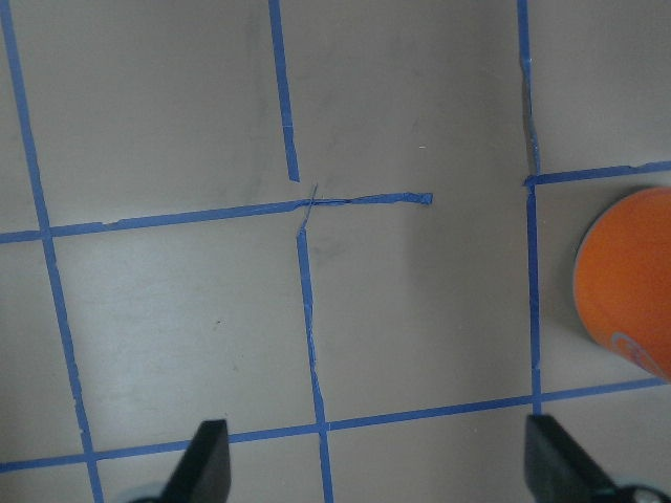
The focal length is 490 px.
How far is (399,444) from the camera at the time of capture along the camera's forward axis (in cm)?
53.9

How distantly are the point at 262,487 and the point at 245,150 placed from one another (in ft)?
1.195

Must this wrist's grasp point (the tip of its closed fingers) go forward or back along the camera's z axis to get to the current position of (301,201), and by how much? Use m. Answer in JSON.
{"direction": "forward", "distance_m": 0.328}

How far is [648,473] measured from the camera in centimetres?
56.7

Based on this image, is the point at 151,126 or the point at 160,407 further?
the point at 160,407

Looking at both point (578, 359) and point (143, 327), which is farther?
point (578, 359)

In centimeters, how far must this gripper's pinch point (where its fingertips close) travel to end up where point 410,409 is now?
39.7

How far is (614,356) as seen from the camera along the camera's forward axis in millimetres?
540

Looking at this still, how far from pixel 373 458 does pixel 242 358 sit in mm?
184

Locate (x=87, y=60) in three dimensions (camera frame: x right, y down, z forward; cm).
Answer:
(-23.2, -17.8, 45.1)

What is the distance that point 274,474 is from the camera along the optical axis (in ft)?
1.754

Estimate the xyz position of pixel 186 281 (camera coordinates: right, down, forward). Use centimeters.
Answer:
(-15.3, 3.0, 49.3)

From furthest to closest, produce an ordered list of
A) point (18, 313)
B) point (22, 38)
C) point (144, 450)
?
point (144, 450), point (18, 313), point (22, 38)

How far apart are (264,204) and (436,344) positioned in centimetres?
23.4

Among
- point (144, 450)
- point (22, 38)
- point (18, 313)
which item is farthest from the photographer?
point (144, 450)

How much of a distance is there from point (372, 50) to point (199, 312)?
1.022 ft

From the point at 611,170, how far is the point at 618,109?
0.201 ft

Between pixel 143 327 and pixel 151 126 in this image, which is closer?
pixel 151 126

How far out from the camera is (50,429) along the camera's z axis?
1.668 ft

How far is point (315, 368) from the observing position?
20.40 inches

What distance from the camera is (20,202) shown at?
1.531 ft

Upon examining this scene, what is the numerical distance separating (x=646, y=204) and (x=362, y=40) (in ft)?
1.018

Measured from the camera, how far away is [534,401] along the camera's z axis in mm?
543

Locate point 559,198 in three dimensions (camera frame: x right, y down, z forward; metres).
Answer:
(0.230, -0.055, 0.507)

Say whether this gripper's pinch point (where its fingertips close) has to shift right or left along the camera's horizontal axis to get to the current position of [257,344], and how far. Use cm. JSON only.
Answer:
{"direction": "left", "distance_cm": 9.6}

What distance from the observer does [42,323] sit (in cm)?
48.8

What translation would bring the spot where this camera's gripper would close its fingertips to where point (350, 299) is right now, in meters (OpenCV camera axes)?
(0.002, -0.008, 0.349)
